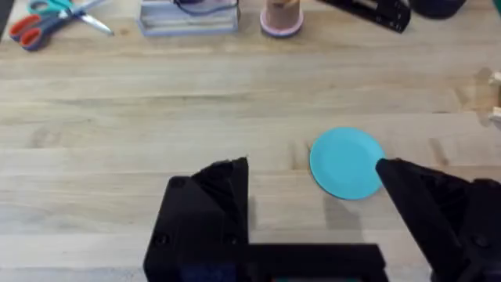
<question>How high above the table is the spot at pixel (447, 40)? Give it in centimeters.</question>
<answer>Approximately 0.0 cm</answer>
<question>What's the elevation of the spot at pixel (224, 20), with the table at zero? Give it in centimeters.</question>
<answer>Approximately 1.8 cm</answer>
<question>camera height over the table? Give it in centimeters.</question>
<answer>Approximately 43.2 cm</answer>
